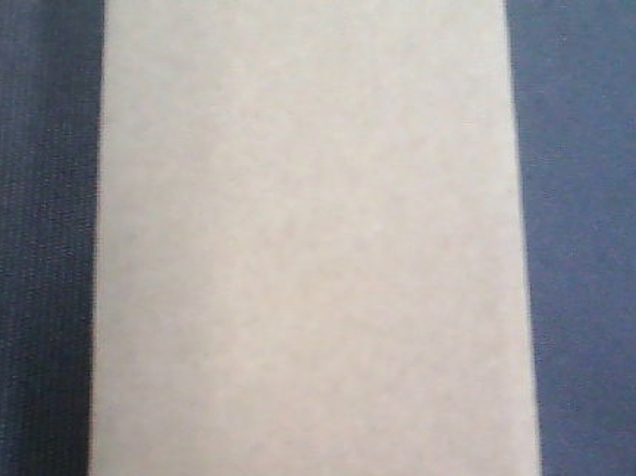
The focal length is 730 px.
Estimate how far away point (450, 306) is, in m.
0.08
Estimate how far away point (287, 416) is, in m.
0.08
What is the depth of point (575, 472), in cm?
33.8
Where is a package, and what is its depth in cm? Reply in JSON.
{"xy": [306, 338], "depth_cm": 8.1}
